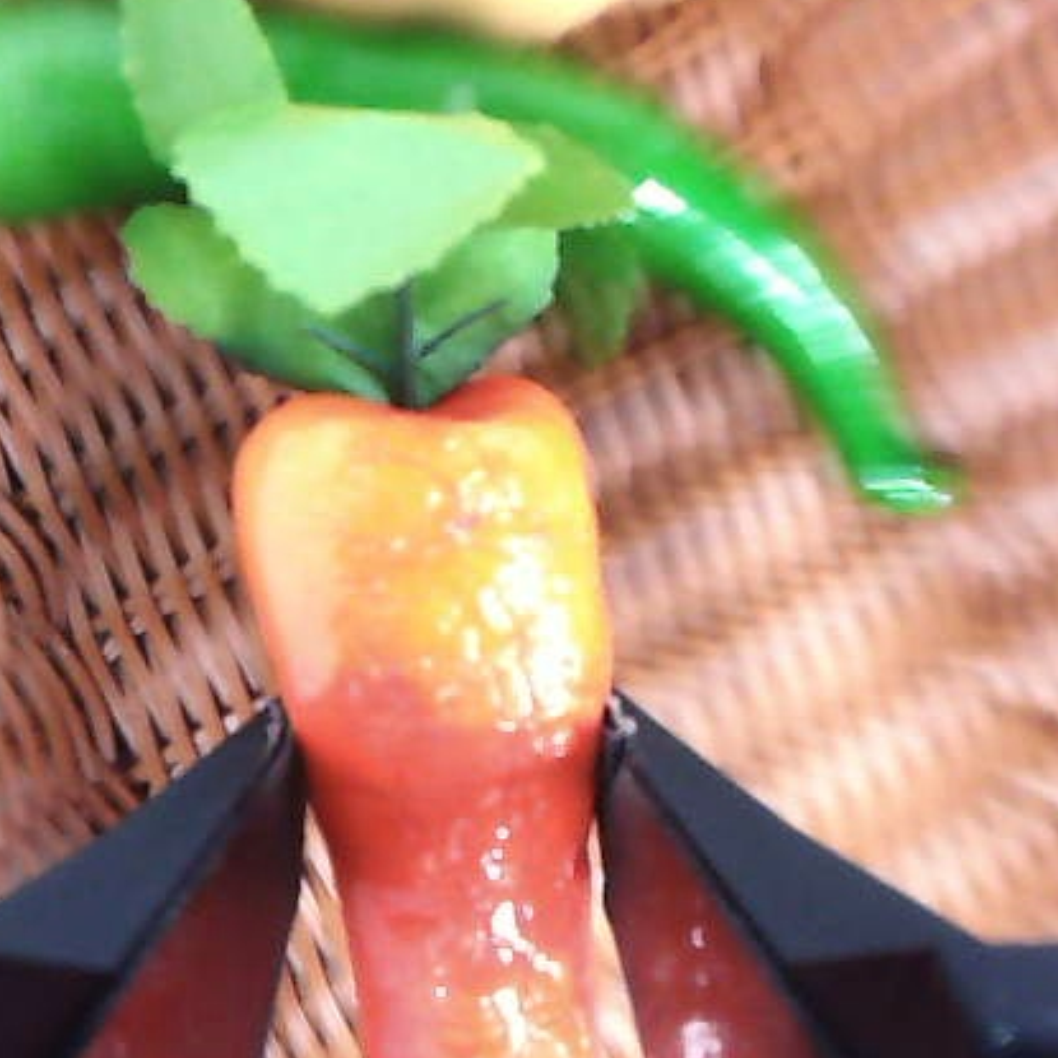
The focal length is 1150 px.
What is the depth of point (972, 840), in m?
0.19
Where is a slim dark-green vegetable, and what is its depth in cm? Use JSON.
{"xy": [483, 80], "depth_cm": 16.3}
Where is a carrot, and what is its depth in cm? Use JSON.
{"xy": [434, 669], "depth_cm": 11.0}
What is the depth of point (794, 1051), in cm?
8.7
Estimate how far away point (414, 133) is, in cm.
12.5
